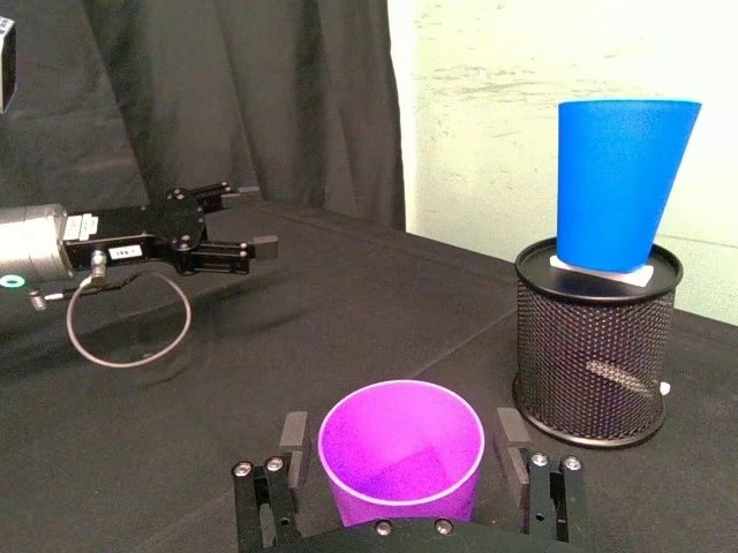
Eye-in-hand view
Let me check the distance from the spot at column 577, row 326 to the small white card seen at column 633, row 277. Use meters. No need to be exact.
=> 0.04 m
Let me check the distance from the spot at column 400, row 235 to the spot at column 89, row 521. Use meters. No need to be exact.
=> 0.46 m
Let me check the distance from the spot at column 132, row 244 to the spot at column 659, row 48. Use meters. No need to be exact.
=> 0.65 m
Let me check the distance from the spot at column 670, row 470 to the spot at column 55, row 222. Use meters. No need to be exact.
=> 0.42 m
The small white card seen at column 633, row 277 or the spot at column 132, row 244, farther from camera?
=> the spot at column 132, row 244
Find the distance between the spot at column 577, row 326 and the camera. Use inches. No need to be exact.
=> 9 in
